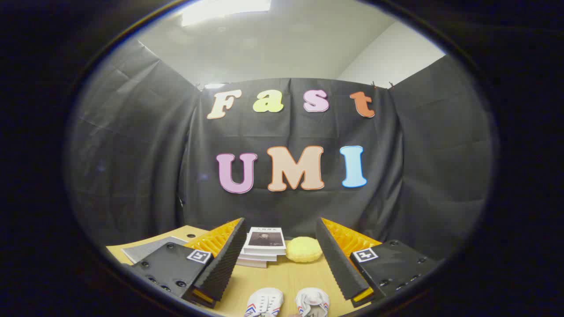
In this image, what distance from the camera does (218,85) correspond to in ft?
4.06

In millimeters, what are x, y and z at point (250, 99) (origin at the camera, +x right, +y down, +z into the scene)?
(-301, -645, 1109)

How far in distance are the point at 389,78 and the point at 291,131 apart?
1.48 meters

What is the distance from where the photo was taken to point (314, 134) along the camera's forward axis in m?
1.00

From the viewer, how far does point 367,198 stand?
0.86 metres

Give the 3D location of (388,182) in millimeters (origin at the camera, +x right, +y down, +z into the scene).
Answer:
(765, 160, 868)

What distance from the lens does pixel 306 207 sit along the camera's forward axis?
91.2cm

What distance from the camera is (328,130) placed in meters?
1.00

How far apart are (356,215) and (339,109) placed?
0.92 m

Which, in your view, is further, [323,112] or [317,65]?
[317,65]

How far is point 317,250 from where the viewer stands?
1.612 feet

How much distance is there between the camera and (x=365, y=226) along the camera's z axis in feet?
2.74

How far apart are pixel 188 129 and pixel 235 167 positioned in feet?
2.11

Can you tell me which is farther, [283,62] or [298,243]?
[283,62]

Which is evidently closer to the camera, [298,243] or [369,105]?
[298,243]

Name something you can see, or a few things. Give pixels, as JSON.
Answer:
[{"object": "wooden table", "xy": [282, 278]}, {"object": "grey sheet", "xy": [147, 248]}]

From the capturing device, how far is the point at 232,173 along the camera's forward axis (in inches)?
39.51

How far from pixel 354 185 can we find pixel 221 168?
3.154 ft
